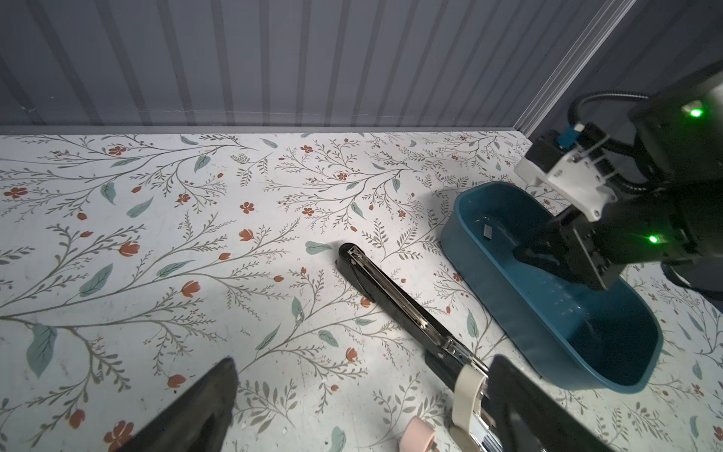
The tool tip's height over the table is sixteen centimetres.
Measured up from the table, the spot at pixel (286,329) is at zero centimetres.
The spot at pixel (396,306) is three centimetres above the table.
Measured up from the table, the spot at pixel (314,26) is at thirteen centimetres.
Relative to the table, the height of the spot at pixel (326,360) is zero centimetres.
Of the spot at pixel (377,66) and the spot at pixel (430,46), the spot at pixel (377,66) is lower.
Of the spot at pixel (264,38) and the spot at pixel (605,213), the spot at pixel (264,38) is lower.
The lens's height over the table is twenty-six centimetres.
